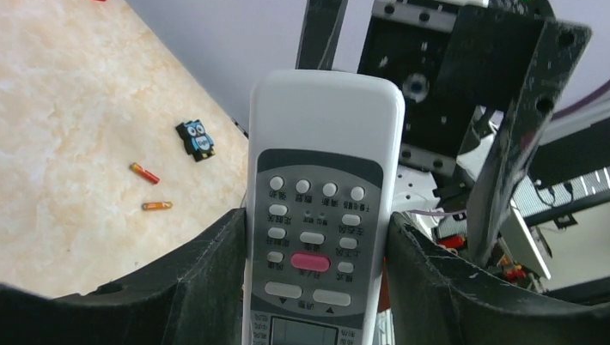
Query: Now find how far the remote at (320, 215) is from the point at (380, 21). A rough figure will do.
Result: 0.14 m
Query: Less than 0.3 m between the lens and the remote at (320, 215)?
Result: yes
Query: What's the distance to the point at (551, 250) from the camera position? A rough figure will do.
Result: 3.97 m
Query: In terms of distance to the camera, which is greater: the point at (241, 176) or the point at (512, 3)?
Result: the point at (241, 176)
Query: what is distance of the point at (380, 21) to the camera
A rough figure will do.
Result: 0.21 m
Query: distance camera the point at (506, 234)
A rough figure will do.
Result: 1.02 m
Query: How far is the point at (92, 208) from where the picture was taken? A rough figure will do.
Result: 0.45 m
